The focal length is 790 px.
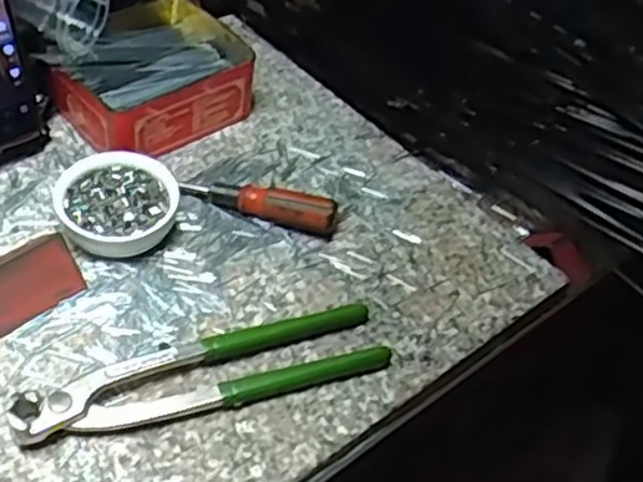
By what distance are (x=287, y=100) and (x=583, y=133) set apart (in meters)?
0.217

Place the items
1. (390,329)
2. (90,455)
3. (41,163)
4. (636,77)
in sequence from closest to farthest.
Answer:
(90,455), (390,329), (41,163), (636,77)

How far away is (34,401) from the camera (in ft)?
1.246

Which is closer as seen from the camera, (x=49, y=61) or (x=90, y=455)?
(x=90, y=455)

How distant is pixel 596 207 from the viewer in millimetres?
541

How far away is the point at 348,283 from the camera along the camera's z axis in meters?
0.485

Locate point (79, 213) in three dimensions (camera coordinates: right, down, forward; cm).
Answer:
(-14.6, -1.7, 46.7)

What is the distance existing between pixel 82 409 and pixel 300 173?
0.234 m

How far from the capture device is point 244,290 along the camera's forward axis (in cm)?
46.8

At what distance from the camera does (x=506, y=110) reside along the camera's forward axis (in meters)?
0.598

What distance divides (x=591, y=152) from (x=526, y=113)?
53 mm

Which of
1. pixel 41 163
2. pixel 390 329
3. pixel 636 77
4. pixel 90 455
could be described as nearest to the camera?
pixel 90 455

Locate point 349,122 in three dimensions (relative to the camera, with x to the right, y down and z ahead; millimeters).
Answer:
(20, -88, 596)

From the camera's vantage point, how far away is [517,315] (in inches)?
19.18

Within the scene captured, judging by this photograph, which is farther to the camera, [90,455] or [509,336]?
[509,336]

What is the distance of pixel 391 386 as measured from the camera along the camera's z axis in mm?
438

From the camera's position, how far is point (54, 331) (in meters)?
0.425

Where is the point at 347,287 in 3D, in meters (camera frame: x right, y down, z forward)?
(0.015, 0.028, 0.483)

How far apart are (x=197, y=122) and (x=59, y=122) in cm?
9.7

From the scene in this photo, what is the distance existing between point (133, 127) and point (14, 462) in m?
0.225

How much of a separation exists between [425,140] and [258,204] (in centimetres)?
17.8

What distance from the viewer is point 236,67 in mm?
560

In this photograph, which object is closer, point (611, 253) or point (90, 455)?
point (90, 455)
